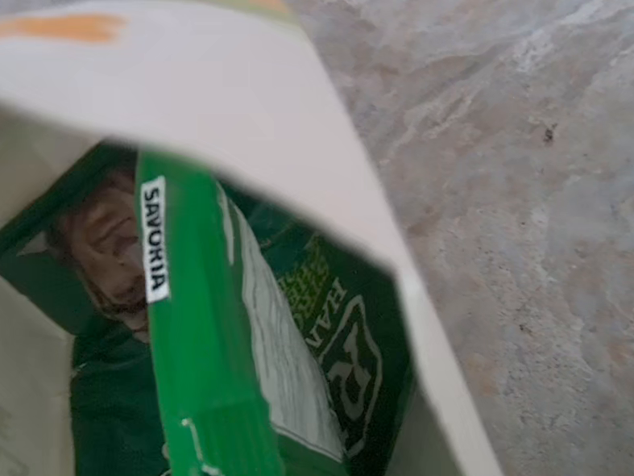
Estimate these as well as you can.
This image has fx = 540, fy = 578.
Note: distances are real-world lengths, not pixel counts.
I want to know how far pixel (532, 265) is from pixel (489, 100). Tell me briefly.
Just about 91 mm.

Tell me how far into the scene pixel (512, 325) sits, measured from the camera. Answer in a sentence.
Its depth is about 249 mm.

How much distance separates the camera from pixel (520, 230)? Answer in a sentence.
I'd say 266 mm.

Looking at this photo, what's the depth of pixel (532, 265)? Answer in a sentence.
I'd estimate 258 mm.

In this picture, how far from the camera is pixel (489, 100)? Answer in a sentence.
It's about 303 mm away.

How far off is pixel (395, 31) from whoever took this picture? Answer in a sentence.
It's 348 mm away.

